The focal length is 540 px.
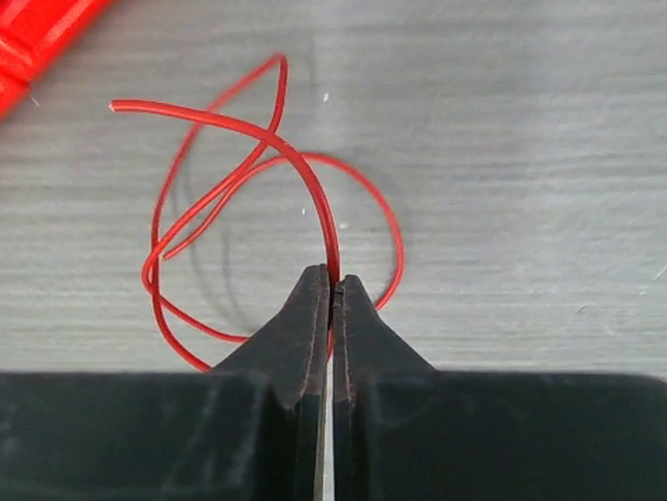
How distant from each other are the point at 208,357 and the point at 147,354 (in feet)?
0.116

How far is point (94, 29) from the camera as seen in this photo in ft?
0.886

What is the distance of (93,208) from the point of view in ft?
0.955

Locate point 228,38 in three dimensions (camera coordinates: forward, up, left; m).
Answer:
(0.263, 0.105, 0.052)

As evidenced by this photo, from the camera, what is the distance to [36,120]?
28.4 cm

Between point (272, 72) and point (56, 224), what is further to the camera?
point (56, 224)

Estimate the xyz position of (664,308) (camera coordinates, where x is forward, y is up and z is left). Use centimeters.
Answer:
(26.5, -2.9, -16.4)

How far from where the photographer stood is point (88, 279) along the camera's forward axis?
0.301 metres

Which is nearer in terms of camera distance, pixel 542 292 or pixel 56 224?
pixel 542 292

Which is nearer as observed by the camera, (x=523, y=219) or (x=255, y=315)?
(x=523, y=219)

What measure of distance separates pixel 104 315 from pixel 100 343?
0.66 inches

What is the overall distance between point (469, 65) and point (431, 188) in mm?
61

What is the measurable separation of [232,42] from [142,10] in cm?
4.9

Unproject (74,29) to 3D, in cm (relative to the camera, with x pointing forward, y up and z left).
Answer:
(24.4, 10.1, 11.9)

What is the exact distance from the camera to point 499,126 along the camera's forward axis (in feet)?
0.839

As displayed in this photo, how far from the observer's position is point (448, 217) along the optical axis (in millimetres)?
268

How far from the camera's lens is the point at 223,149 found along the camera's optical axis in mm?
275

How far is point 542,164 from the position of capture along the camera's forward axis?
0.844 ft

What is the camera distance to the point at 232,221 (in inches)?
11.14

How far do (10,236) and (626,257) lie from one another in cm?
32.4

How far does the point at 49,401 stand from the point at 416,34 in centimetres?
25.1
